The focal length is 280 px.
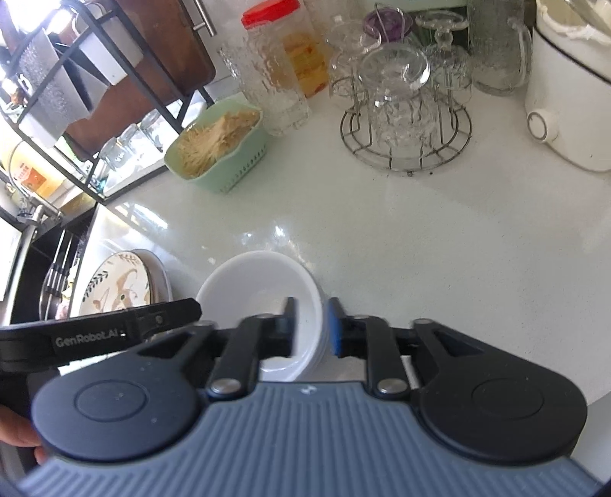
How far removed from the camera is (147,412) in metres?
0.041

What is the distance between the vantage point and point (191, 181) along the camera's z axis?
30.7 cm

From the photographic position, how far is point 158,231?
383 millimetres

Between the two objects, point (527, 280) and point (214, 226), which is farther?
point (214, 226)

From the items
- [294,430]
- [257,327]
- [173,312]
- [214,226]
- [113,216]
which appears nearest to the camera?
[294,430]

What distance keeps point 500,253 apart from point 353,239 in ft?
0.480

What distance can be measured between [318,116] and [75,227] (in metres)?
0.726

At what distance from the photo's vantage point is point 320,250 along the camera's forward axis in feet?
0.921

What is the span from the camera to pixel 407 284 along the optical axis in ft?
0.777

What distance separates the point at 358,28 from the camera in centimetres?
24.4

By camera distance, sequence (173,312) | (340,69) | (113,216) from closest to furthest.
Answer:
(173,312), (340,69), (113,216)

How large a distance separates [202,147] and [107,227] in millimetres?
303

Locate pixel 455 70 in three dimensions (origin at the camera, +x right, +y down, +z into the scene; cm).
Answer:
(16.5, -18.5, 24.6)

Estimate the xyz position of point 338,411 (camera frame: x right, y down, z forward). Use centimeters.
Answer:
(0.6, 3.5, 4.8)

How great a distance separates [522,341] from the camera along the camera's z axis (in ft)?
0.572

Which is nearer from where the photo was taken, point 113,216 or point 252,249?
point 252,249

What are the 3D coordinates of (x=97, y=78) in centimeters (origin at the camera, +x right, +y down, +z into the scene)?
(-32.4, -24.0, 28.9)

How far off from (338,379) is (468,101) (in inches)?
14.83

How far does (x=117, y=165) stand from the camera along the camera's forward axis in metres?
0.494

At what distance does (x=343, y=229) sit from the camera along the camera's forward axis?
28.5 centimetres

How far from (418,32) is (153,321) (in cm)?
36.7

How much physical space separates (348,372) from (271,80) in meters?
0.343

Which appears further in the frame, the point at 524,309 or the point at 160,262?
the point at 160,262
